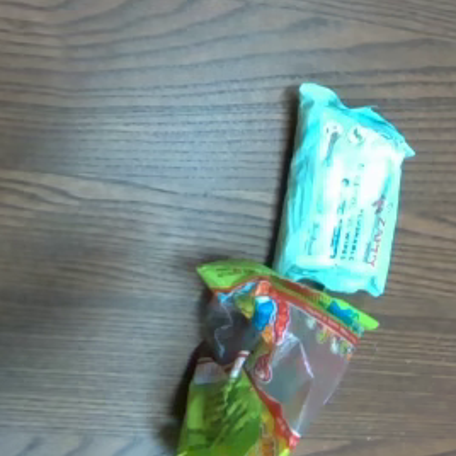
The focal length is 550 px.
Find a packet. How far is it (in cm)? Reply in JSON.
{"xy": [336, 233], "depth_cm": 33.9}
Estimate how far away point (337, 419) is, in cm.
38.2
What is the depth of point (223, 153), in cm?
35.3
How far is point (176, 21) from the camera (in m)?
0.342
